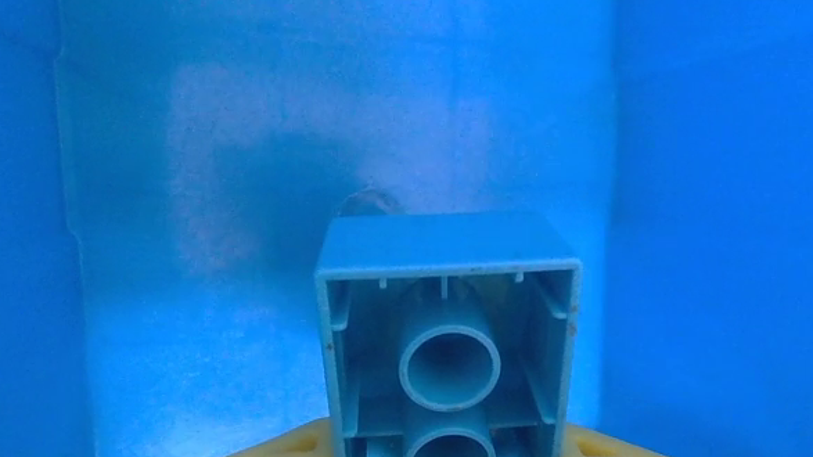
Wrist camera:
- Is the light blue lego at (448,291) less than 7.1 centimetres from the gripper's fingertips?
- Yes.
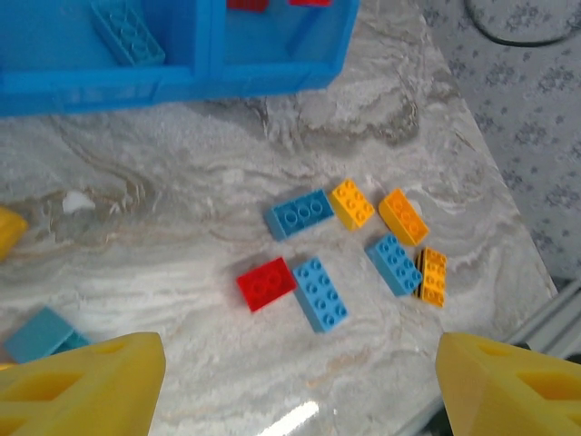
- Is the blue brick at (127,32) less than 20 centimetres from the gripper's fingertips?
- No.
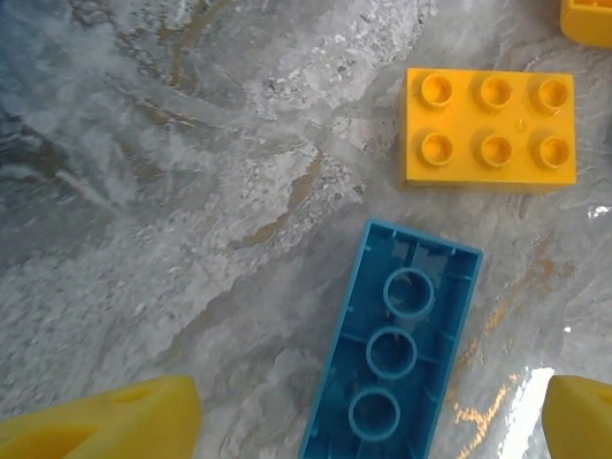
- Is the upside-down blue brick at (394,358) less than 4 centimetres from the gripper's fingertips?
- Yes.
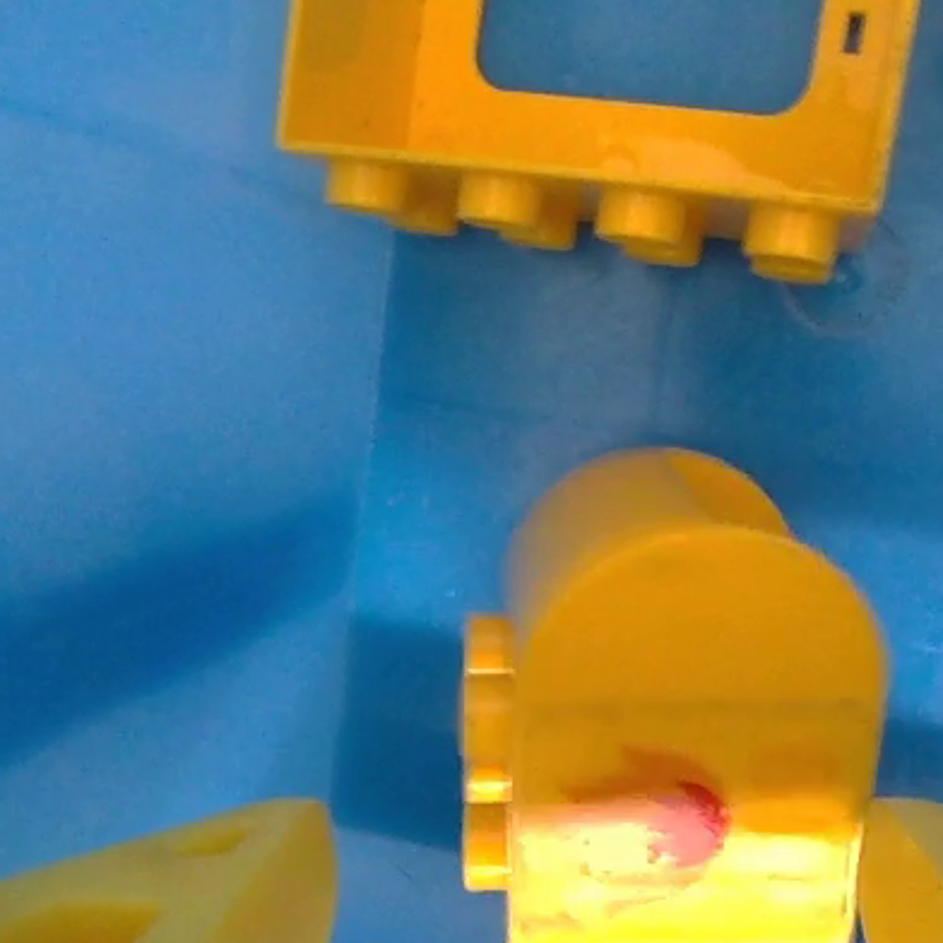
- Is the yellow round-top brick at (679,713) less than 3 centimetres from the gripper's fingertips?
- Yes.
